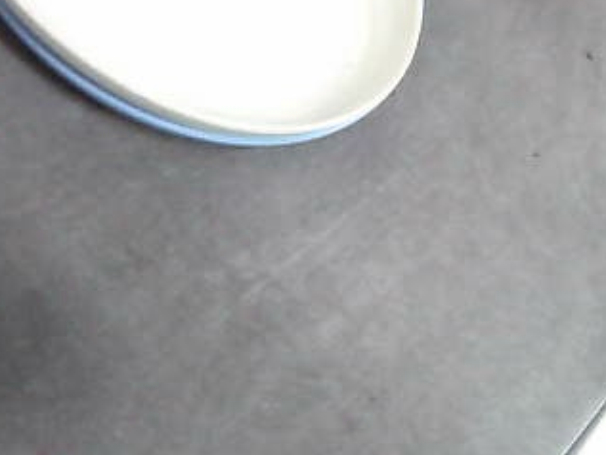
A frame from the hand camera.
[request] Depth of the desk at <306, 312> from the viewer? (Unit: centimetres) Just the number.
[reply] 35.0
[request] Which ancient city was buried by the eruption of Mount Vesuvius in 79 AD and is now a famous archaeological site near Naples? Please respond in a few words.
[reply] Pompeii
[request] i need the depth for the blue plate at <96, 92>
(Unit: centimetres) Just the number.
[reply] 33.2
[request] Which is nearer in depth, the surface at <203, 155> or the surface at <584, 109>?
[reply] surface at <203, 155>
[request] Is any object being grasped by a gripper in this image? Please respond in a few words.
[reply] No, no gripper is visible.
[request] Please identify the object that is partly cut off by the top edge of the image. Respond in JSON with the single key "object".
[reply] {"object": "shallow dish or bowl"}
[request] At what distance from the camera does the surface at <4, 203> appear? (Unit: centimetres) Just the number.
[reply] 31.6
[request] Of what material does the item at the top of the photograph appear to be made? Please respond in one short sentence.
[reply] It appears to be made of a smooth, hard material such as ceramic or plastic.
